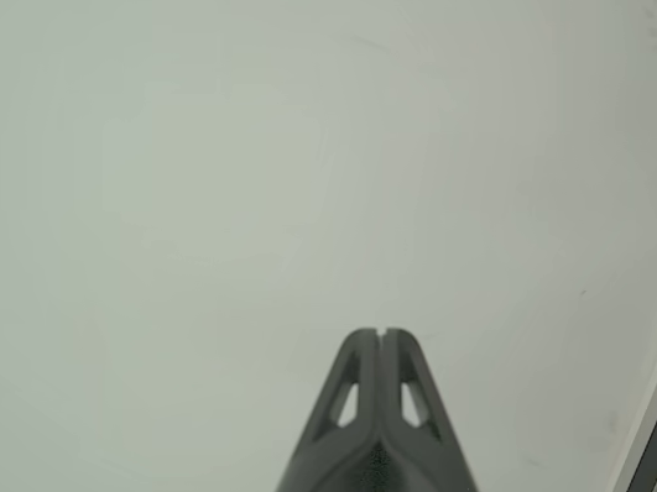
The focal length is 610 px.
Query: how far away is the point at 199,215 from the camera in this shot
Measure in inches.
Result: 26.1 inches
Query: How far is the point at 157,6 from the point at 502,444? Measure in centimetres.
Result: 65.8 centimetres
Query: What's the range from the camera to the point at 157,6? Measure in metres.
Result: 0.577 metres
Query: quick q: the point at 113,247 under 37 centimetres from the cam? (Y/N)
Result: N
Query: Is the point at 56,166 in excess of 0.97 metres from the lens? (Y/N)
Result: N
